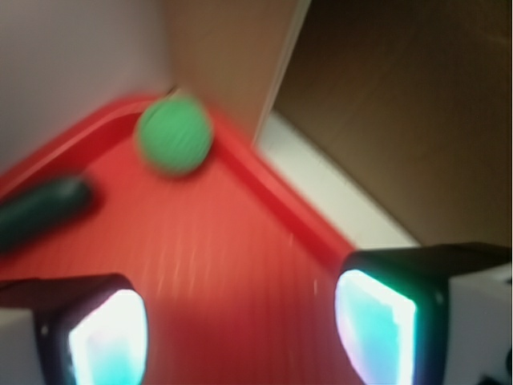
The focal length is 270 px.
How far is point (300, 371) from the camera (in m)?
0.124
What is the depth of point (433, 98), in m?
0.114
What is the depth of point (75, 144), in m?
0.136
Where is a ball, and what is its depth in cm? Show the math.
Pixel: (174, 135)
Edge pixels: (158, 101), (192, 170)
Apparent span = sqrt((192 - 158)^2 + (170 - 101)^2) = 77 px
Physical span ≈ 3.9 cm
Depth = focal length * physical span / apparent span = 270 * 3.9 / 77 = 13.7 cm
